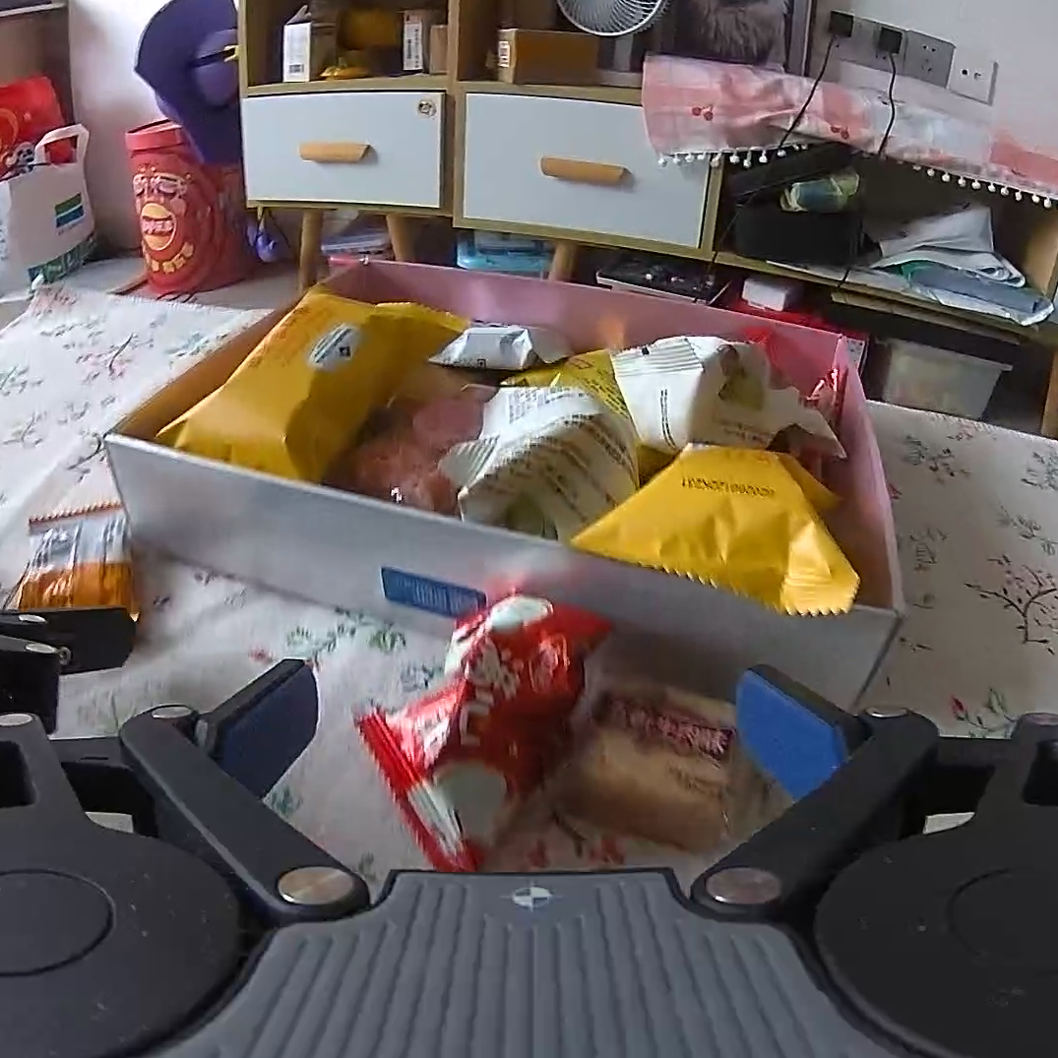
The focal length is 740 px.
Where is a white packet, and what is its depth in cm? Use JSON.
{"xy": [550, 465], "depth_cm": 19.9}
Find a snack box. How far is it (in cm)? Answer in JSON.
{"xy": [413, 567], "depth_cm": 20.0}
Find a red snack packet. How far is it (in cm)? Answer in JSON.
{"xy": [463, 754], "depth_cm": 15.4}
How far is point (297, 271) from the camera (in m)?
1.340
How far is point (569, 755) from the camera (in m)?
0.163
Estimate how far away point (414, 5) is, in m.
1.039
